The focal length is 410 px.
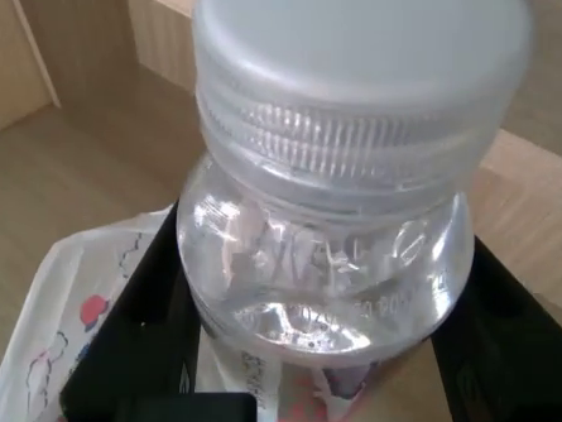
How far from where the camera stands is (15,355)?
270mm

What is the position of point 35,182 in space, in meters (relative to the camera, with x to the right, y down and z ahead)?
(-0.289, -0.034, 0.477)

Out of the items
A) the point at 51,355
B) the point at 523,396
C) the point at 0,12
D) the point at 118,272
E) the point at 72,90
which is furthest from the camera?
the point at 72,90

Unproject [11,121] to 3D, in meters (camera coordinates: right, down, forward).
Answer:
(-0.352, -0.117, 0.527)

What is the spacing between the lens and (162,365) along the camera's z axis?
7.1 centimetres

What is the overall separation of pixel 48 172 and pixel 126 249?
213 mm

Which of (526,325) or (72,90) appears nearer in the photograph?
(526,325)

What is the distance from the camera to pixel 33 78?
515mm

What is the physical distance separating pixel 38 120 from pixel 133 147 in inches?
5.44

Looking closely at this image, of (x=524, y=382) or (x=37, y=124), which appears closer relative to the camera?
(x=524, y=382)

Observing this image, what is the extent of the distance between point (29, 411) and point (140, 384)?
274 millimetres

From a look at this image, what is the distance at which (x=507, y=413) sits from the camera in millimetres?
69

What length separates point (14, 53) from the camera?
48.4 centimetres

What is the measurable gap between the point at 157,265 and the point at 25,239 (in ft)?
1.374

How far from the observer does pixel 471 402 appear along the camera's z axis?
81 millimetres

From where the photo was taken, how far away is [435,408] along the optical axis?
376mm

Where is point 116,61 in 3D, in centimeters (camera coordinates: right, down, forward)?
(-24.1, -22.0, 59.9)

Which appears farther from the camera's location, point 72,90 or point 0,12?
point 72,90

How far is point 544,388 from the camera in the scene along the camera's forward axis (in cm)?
6.7

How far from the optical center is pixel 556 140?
20.9cm

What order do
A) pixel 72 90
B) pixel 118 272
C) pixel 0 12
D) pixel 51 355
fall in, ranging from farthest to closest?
pixel 72 90 > pixel 0 12 > pixel 118 272 > pixel 51 355

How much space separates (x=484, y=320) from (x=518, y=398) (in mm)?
16

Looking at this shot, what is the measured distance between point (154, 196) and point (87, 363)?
43.0cm
